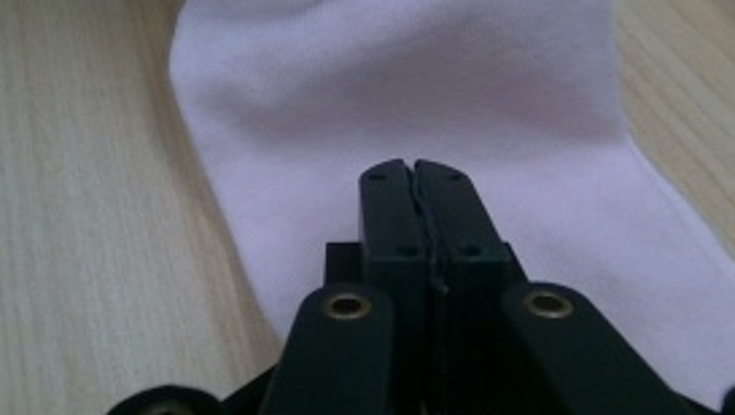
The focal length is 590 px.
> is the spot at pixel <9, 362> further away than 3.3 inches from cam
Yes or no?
yes
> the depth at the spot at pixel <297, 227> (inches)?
4.1 inches
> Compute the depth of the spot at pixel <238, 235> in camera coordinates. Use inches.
4.1 inches
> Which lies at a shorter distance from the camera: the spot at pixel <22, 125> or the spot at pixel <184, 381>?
the spot at pixel <184, 381>
